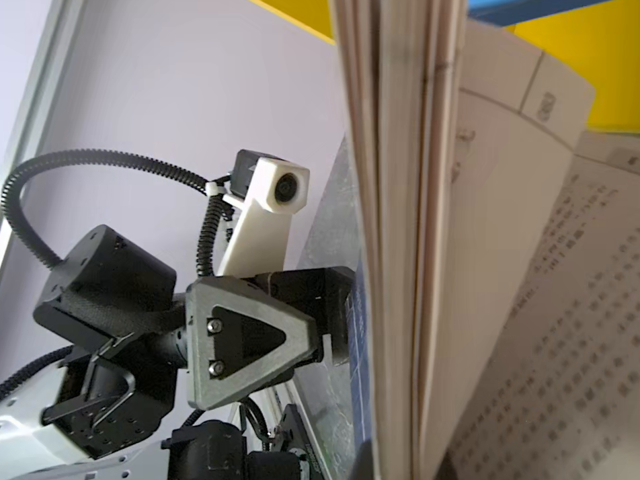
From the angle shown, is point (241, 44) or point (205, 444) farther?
point (241, 44)

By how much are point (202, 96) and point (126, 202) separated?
0.592 ft

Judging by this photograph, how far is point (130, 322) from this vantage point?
1.109 feet

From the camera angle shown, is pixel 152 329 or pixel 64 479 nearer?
pixel 152 329

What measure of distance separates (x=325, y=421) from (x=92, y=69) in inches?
20.41

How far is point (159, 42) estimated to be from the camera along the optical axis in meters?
0.650

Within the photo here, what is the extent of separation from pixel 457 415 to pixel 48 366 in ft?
1.266

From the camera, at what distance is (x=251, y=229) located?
309 mm

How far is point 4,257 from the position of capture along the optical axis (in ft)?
2.224

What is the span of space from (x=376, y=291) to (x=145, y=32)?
0.681 metres

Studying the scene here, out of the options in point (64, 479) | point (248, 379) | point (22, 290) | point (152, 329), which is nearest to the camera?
point (248, 379)

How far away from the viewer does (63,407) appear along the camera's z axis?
362 millimetres

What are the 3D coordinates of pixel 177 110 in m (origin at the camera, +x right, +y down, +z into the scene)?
(-0.195, -0.177, 0.684)

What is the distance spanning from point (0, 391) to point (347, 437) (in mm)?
297

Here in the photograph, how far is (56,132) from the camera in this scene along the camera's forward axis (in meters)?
0.661

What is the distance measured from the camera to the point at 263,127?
0.716m

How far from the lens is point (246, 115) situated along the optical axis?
70.5cm

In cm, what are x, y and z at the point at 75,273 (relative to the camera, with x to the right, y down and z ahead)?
(-15.0, 1.8, 32.1)

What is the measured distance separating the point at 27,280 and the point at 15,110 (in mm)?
218

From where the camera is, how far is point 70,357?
38.0 cm

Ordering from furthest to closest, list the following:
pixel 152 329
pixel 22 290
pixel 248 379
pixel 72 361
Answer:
pixel 22 290 > pixel 72 361 > pixel 152 329 > pixel 248 379

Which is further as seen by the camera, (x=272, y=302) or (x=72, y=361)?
(x=72, y=361)

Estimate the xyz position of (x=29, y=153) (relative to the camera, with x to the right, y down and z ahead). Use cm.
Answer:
(-35.8, -10.7, 64.2)
